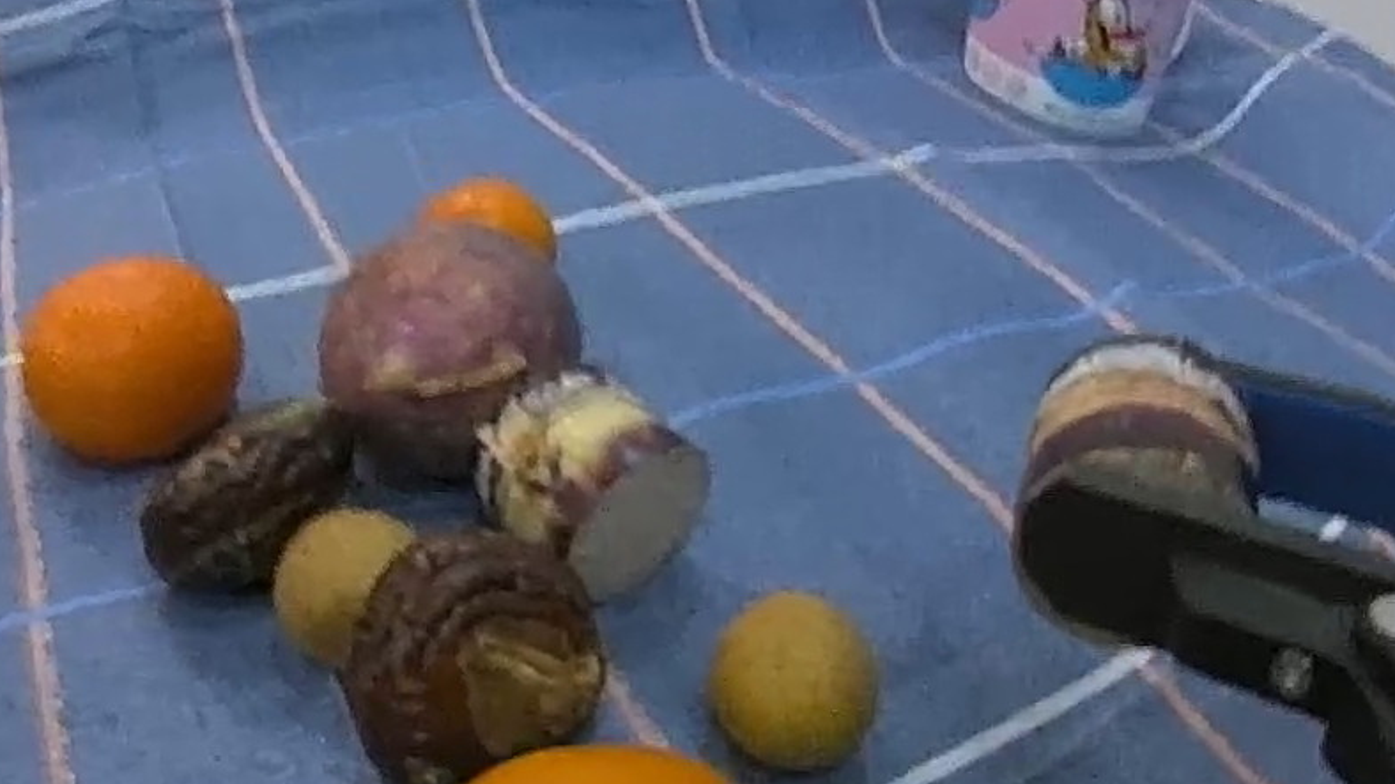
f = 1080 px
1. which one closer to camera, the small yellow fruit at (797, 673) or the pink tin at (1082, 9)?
the small yellow fruit
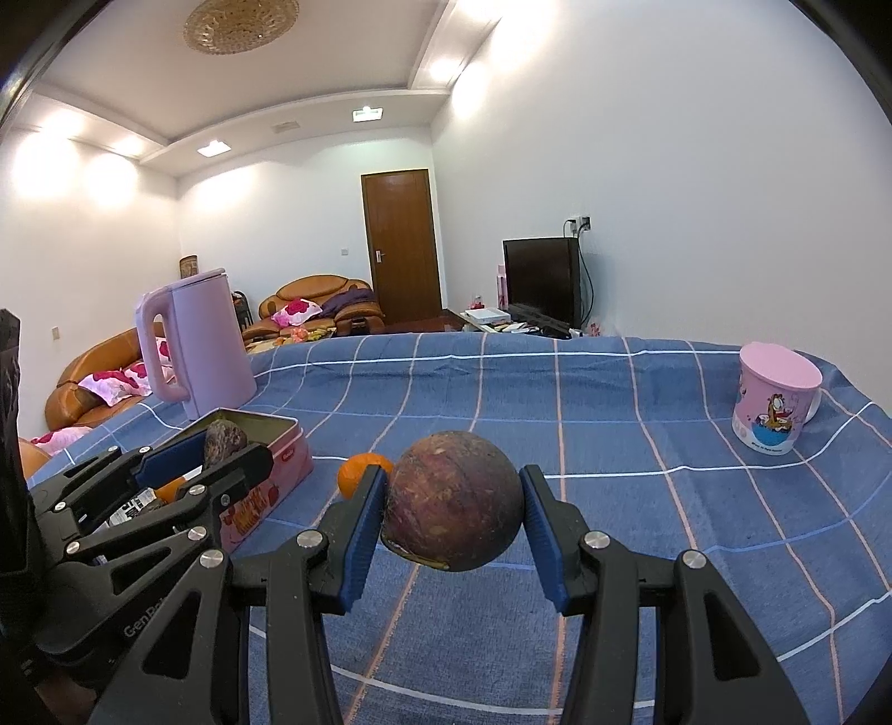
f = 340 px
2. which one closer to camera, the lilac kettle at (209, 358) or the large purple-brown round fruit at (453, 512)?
the large purple-brown round fruit
